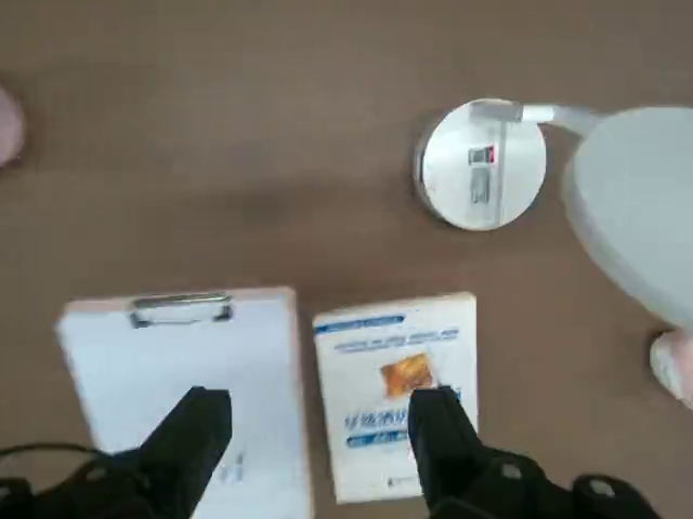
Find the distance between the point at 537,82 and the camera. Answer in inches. It's roughly 15.7 inches from the lens.
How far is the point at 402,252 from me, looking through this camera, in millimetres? Roughly 429 millimetres.
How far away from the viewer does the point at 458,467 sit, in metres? Looks like 0.099 metres.
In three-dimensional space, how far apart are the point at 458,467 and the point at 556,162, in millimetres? roughly 400 millimetres
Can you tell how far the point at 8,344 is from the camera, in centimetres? That's 41.0 centimetres.
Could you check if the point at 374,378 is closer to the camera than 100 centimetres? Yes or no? Yes.
